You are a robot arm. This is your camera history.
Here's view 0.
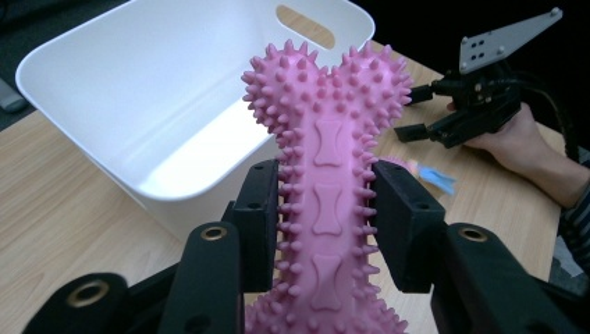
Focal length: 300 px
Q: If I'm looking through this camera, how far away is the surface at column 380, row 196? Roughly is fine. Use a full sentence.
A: Relative to the camera, the surface at column 380, row 196 sits at a depth of 8 cm.
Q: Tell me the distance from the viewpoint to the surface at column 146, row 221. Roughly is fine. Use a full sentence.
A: From where the picture was taken, the surface at column 146, row 221 is about 31 cm away.
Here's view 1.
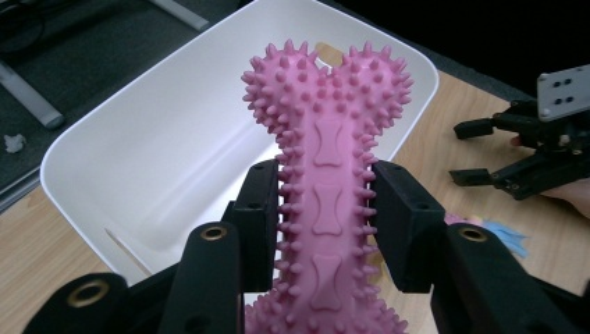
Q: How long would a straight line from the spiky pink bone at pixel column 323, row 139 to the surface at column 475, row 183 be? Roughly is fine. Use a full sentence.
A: From the spiky pink bone at pixel column 323, row 139 to the surface at column 475, row 183 it is 31 cm.
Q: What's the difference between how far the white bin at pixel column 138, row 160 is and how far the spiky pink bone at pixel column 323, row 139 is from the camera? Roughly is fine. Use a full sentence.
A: The white bin at pixel column 138, row 160 is farther from the camera than the spiky pink bone at pixel column 323, row 139 by 18 cm.
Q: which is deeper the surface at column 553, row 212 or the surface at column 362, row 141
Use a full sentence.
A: Between the surface at column 553, row 212 and the surface at column 362, row 141, the greater distance from the camera belongs to the surface at column 553, row 212.
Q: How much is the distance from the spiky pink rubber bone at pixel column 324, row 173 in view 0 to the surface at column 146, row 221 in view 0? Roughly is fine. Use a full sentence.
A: The distance of the spiky pink rubber bone at pixel column 324, row 173 in view 0 from the surface at column 146, row 221 in view 0 is about 29 cm.
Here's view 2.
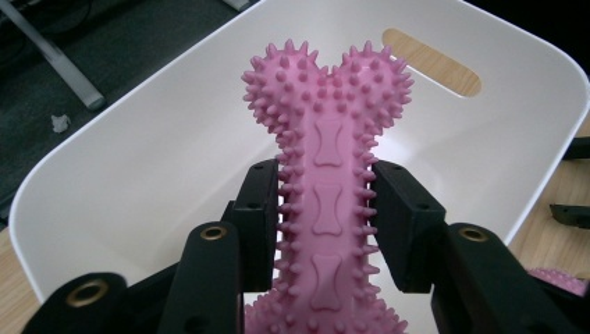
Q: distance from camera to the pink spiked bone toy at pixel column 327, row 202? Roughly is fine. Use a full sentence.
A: The distance from the camera to the pink spiked bone toy at pixel column 327, row 202 is 8 cm.
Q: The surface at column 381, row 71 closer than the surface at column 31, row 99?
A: yes
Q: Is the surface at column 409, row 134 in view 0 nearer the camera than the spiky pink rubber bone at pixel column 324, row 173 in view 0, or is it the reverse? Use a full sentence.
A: Between the surface at column 409, row 134 in view 0 and the spiky pink rubber bone at pixel column 324, row 173 in view 0, the one more in the foreground is the spiky pink rubber bone at pixel column 324, row 173 in view 0.
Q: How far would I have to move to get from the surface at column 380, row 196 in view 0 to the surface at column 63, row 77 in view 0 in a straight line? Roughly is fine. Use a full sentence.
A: A straight line from the surface at column 380, row 196 in view 0 to the surface at column 63, row 77 in view 0 would be 28 cm long.
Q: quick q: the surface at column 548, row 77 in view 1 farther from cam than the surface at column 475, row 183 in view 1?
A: no
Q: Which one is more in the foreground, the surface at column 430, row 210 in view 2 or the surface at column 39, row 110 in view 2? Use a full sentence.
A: Between the surface at column 39, row 110 in view 2 and the surface at column 430, row 210 in view 2, the nearer to the camera turns out to be the surface at column 430, row 210 in view 2.
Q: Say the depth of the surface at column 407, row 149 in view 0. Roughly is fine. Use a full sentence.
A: From the lens, the surface at column 407, row 149 in view 0 is about 40 cm away.
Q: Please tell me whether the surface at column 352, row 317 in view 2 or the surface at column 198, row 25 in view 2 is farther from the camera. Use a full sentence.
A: Between the surface at column 352, row 317 in view 2 and the surface at column 198, row 25 in view 2, the greater distance from the camera belongs to the surface at column 198, row 25 in view 2.
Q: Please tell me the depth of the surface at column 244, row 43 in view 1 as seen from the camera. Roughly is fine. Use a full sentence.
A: Along the camera's viewing axis, the surface at column 244, row 43 in view 1 is 29 cm out.
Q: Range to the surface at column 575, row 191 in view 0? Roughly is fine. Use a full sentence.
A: Along the camera's viewing axis, the surface at column 575, row 191 in view 0 is 35 cm out.
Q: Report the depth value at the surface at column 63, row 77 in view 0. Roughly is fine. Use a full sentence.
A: The estimated depth of the surface at column 63, row 77 in view 0 from the camera is 24 cm.
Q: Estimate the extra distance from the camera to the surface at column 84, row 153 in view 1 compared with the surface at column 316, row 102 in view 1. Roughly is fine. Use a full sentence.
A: The depth of the surface at column 84, row 153 in view 1 exceeds that of the surface at column 316, row 102 in view 1 by 13 cm.
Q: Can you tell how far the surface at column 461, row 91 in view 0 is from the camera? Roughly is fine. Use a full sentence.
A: The distance from the camera to the surface at column 461, row 91 in view 0 is 37 cm.
